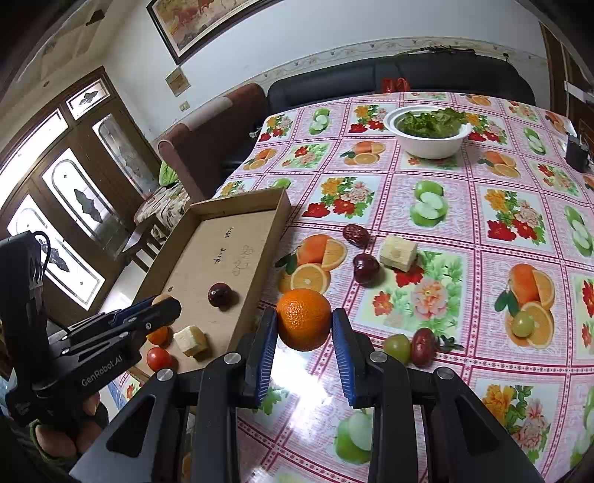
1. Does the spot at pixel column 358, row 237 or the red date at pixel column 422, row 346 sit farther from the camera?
the spot at pixel column 358, row 237
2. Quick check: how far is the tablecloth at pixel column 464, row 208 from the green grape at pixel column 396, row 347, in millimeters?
193 mm
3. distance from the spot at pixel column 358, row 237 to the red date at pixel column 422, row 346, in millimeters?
134 mm
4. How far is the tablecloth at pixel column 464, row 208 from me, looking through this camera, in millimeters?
225 mm
